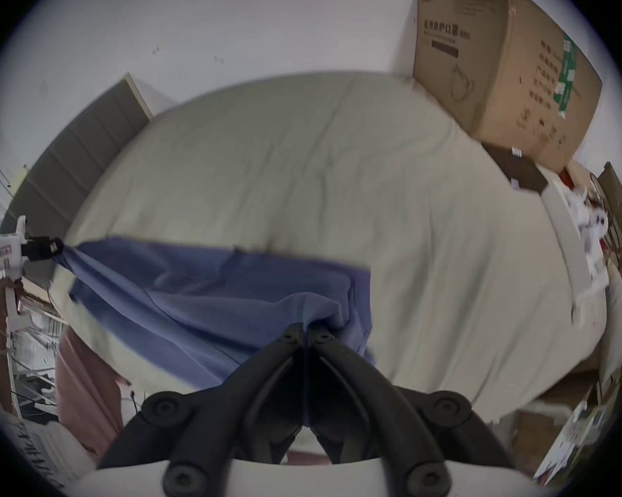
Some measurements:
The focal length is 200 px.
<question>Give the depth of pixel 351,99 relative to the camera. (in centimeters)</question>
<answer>48.6 centimeters</answer>
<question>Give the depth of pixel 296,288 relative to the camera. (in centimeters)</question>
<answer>22.8 centimeters</answer>
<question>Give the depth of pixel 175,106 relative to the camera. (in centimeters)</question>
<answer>77.9 centimeters</answer>
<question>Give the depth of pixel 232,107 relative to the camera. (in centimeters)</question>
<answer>56.0 centimeters</answer>
